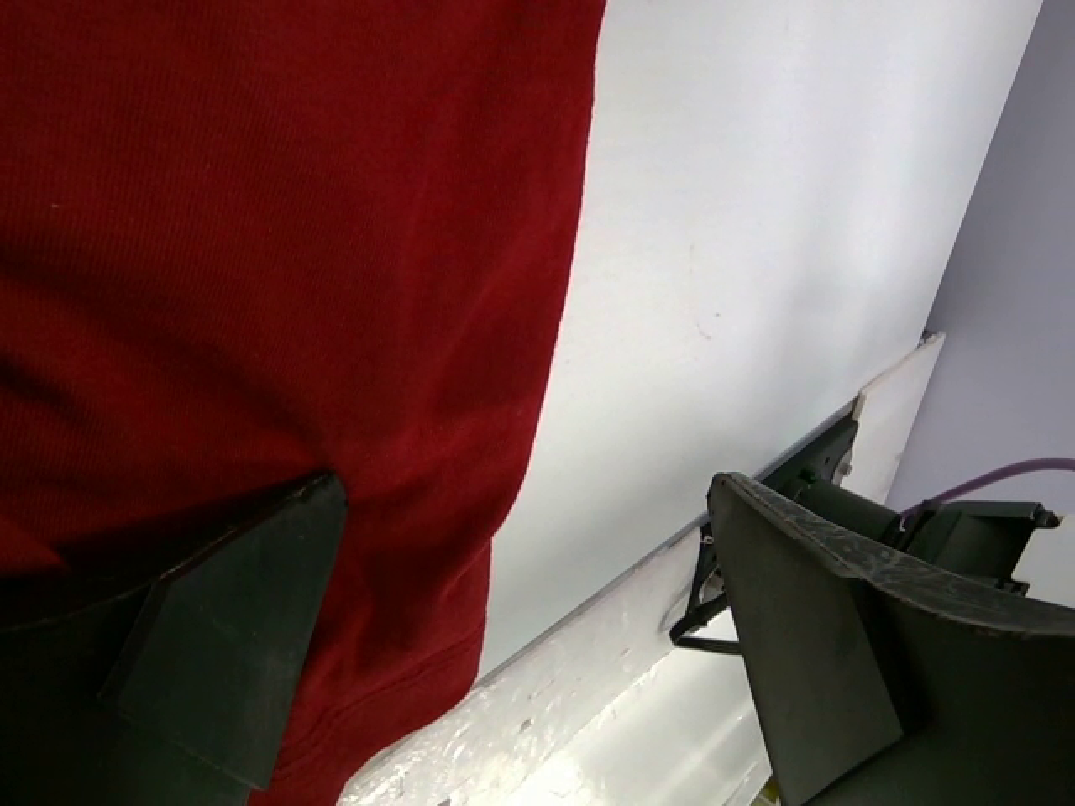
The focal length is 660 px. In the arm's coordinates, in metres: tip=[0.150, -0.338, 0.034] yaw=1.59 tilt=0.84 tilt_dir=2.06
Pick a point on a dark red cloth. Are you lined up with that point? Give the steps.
Dark red cloth: pixel (289, 219)
Going straight down, the gripper lands at: (462, 449)
Error right in the image ≈ -0.034 m
Error up in the image ≈ 0.064 m
Image right, in the arm's axes = (cos(yaw), sin(yaw)) = (cos(1.59), sin(1.59)) = (-0.019, 1.000)
Image up, in the arm's axes = (-sin(yaw), cos(yaw)) = (-1.000, -0.019)
Move = error right × image right + error up × image up = -0.034 × (-0.019, 1.000) + 0.064 × (-1.000, -0.019) = (-0.063, -0.035) m
Goal = tip + move = (0.150, -0.338) + (-0.063, -0.035) = (0.087, -0.373) m
Distance to move = √((-0.063)² + (-0.035)²) = 0.072 m
Lined up (within 0.02 m)? 0.072 ≥ 0.02, so no
